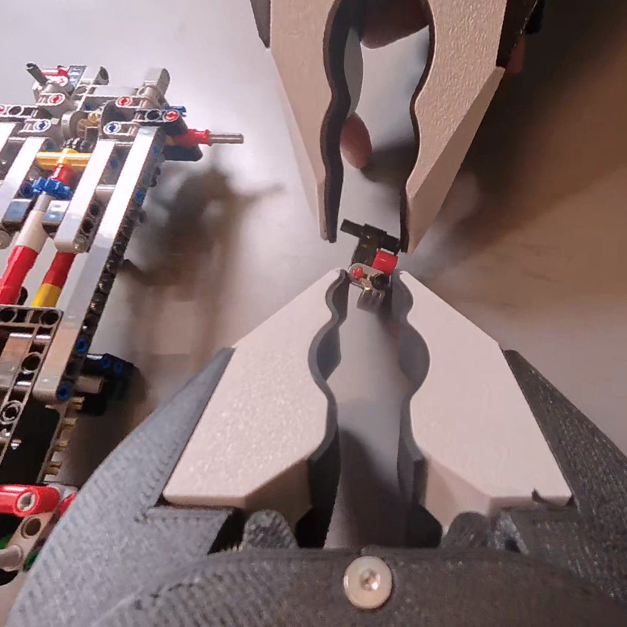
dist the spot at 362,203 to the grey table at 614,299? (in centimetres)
10.8

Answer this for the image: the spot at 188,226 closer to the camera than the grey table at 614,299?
No

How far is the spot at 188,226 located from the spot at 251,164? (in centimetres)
4.5

